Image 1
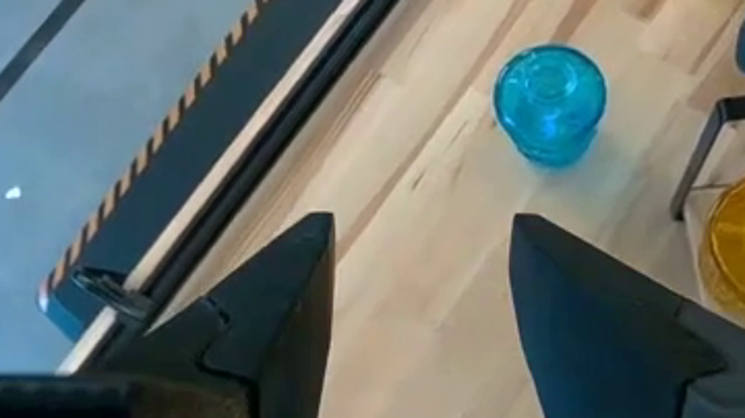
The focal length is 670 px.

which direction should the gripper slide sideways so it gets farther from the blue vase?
left
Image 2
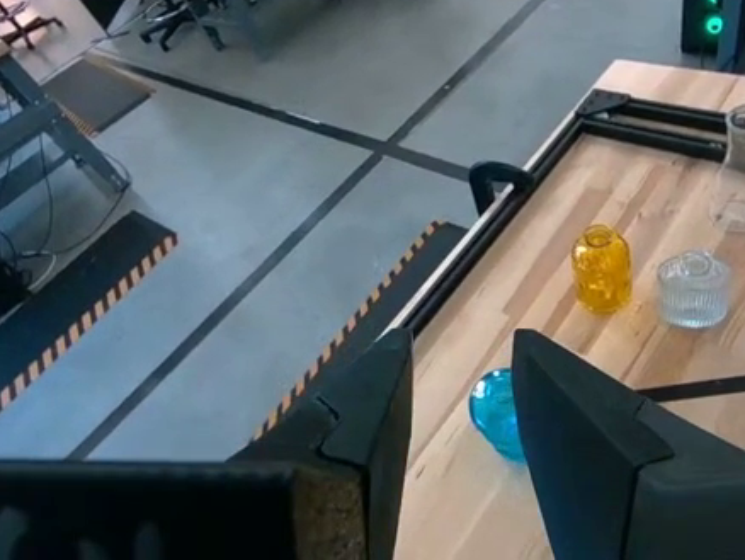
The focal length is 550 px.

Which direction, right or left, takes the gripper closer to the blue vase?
right
